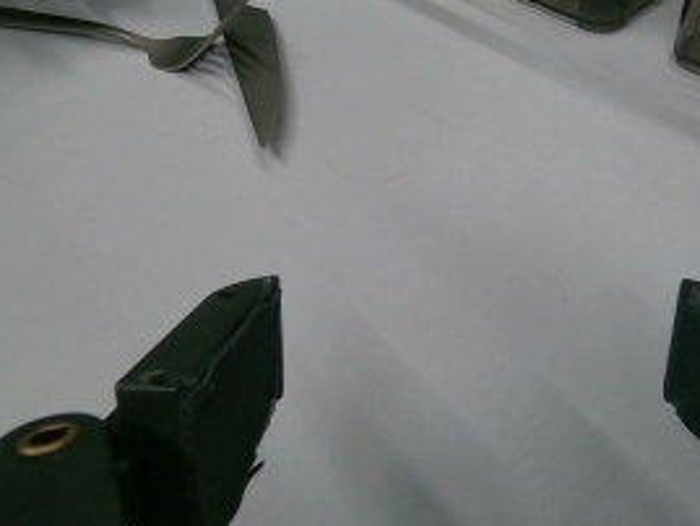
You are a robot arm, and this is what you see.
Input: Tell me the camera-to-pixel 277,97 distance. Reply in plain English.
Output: It's 20.4 centimetres away.
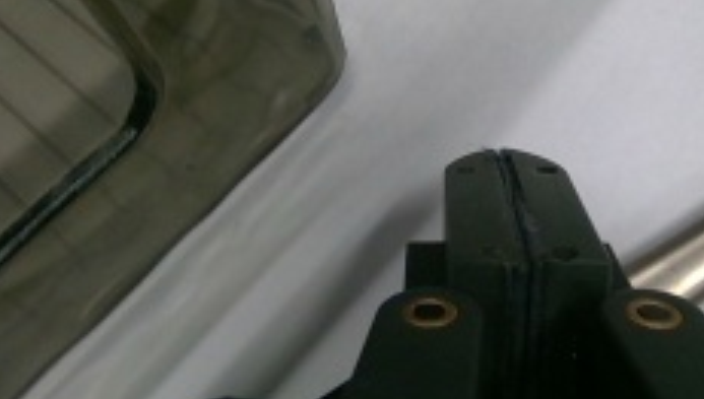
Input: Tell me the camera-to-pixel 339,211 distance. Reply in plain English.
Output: It's 11.9 centimetres away.
